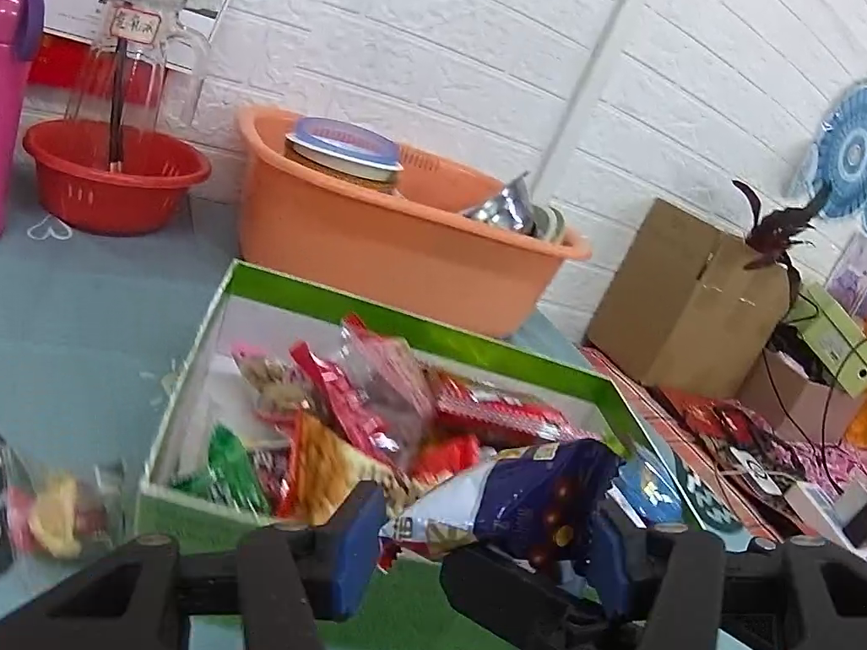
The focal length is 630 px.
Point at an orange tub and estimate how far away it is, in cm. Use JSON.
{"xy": [380, 230], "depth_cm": 45.9}
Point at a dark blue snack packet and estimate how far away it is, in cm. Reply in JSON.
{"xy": [515, 492], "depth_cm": 14.7}
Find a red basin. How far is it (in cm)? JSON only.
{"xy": [115, 184], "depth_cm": 42.2}
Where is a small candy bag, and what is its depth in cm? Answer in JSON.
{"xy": [56, 508], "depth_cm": 20.1}
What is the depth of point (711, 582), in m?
0.082
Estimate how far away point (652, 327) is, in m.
0.881
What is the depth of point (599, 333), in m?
0.959
